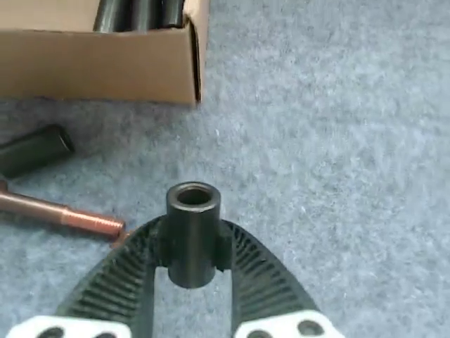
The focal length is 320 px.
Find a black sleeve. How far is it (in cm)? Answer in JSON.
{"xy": [193, 212], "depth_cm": 10.1}
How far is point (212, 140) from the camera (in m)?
0.186
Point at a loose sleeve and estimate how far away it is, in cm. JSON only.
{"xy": [31, 149], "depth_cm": 16.3}
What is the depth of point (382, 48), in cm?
20.2
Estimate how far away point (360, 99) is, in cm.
19.2
